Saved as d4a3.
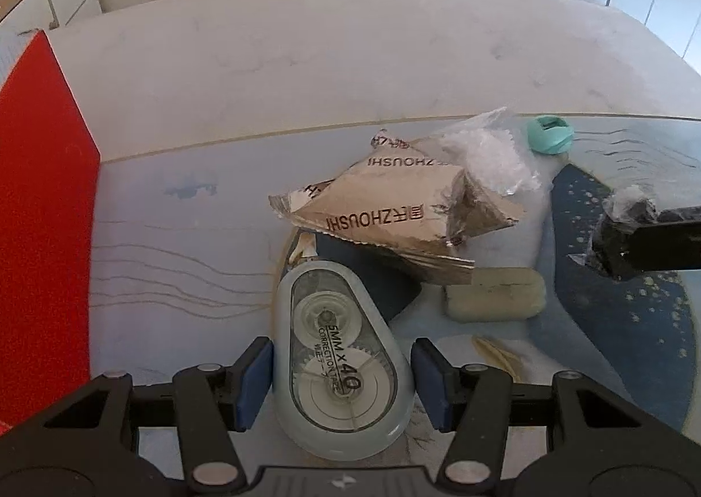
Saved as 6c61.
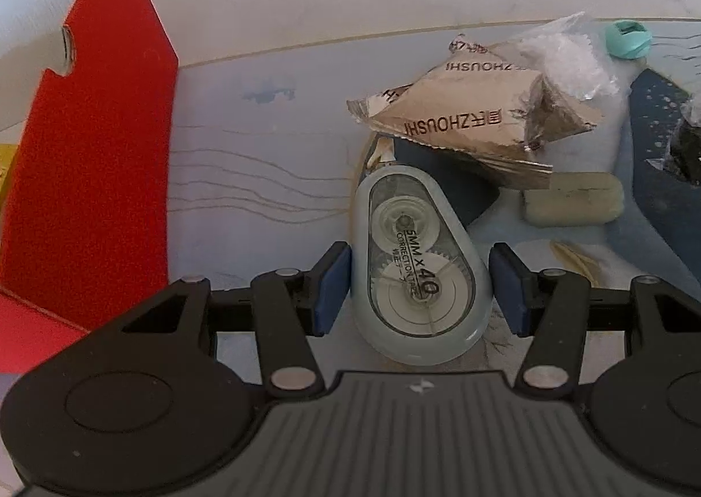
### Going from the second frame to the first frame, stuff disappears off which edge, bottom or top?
bottom

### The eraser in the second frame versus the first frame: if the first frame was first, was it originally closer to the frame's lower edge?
yes

